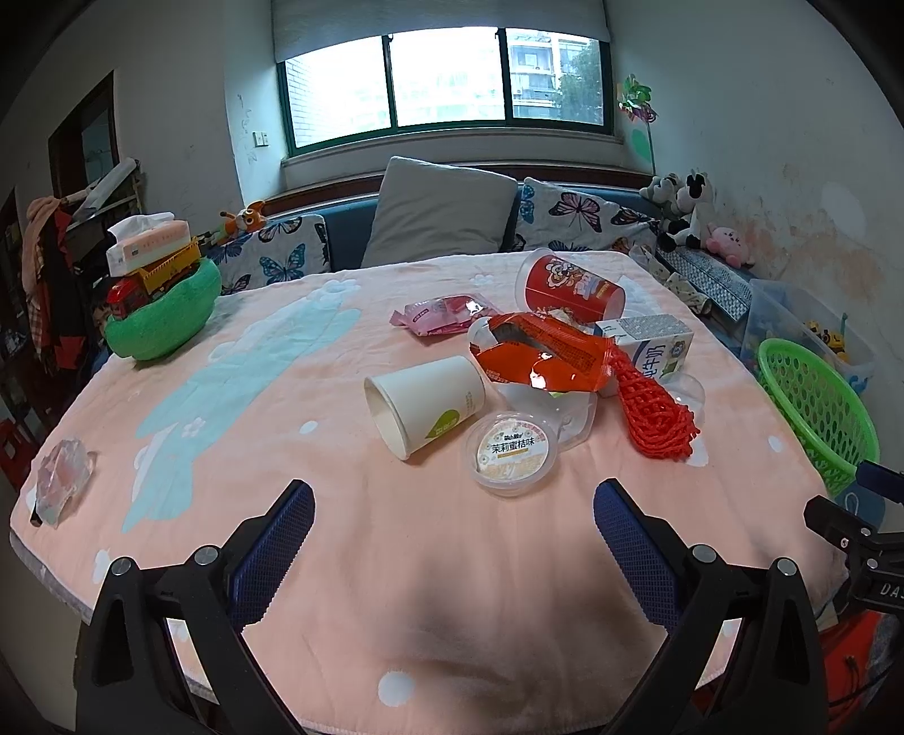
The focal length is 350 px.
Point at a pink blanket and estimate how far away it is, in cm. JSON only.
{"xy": [438, 606], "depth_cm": 18.3}
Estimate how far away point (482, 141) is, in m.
1.597
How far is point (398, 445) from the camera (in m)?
0.288
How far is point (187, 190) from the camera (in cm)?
112.6
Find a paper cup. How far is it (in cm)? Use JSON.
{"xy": [416, 404], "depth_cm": 25.5}
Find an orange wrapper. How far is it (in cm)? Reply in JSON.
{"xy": [544, 353], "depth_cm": 25.4}
